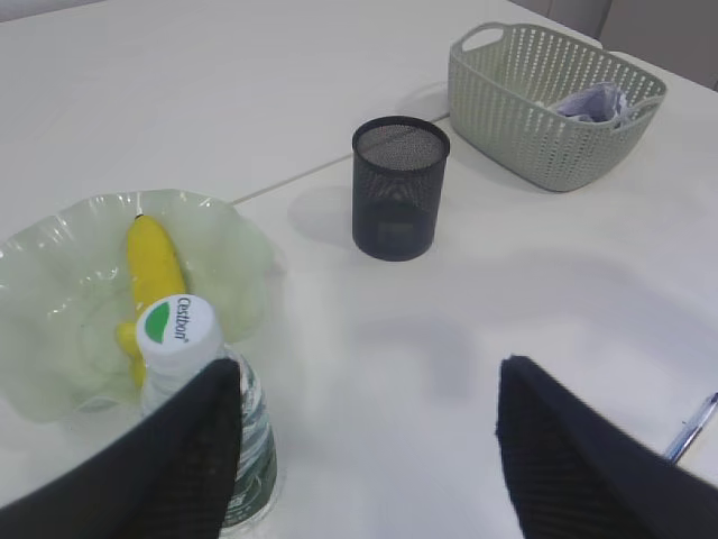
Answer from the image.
[INFO] the basket near (x=527, y=61) physical width: 8.3 inches.
[INFO] closest to lens, the bottle near (x=181, y=339) or the basket near (x=527, y=61): The bottle.
[INFO] real distance the banana near (x=155, y=272) to the bottle near (x=181, y=339): 8.9 inches.
